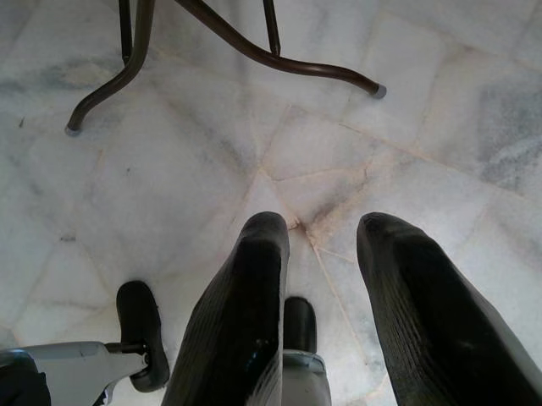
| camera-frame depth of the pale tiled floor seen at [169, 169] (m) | 0.69 |
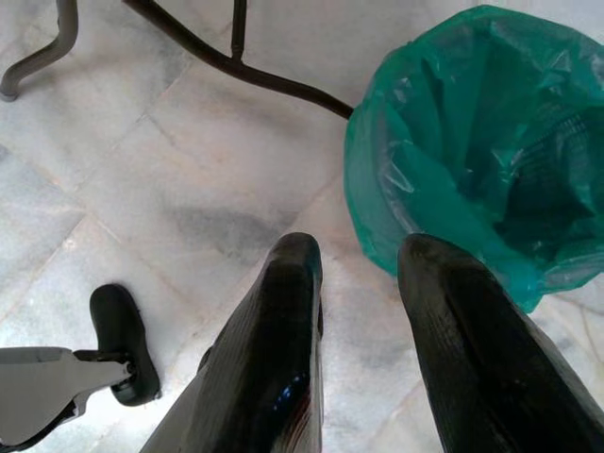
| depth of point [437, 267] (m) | 0.07 |
